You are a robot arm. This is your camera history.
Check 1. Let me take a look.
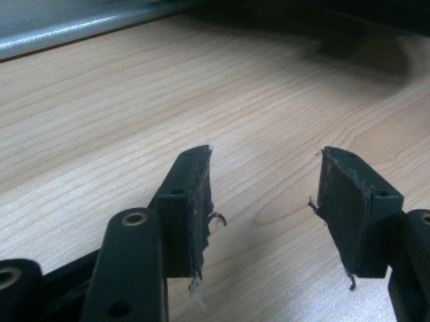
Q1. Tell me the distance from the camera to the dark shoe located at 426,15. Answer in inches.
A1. Depth: 5.6 in.

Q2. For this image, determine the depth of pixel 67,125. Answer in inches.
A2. The camera is 6.3 in from pixel 67,125.

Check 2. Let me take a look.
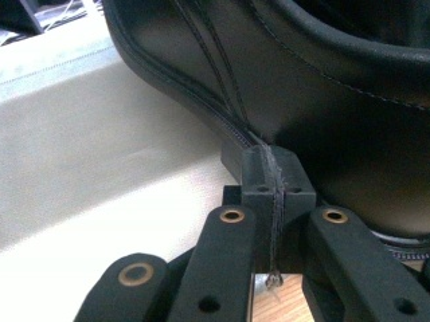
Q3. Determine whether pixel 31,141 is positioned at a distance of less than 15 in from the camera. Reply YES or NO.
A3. YES

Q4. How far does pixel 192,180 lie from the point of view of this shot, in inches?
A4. The camera is 6.9 in from pixel 192,180.

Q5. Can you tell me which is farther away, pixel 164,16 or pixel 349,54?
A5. Pixel 164,16 sits farther back.

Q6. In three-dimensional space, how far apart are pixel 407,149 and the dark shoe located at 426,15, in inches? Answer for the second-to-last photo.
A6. About 2.8 in apart.

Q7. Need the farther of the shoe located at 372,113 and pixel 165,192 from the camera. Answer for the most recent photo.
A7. pixel 165,192

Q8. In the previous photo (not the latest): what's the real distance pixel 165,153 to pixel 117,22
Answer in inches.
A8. approx 4.1 in

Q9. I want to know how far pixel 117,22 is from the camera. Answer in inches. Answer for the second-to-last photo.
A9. It's roughly 7.8 in from the lens.

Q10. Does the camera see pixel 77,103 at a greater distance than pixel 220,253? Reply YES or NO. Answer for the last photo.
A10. YES

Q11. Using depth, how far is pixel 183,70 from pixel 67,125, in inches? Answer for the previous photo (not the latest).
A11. Approximately 2.9 in.

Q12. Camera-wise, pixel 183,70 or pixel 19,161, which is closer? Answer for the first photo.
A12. Closer: pixel 19,161

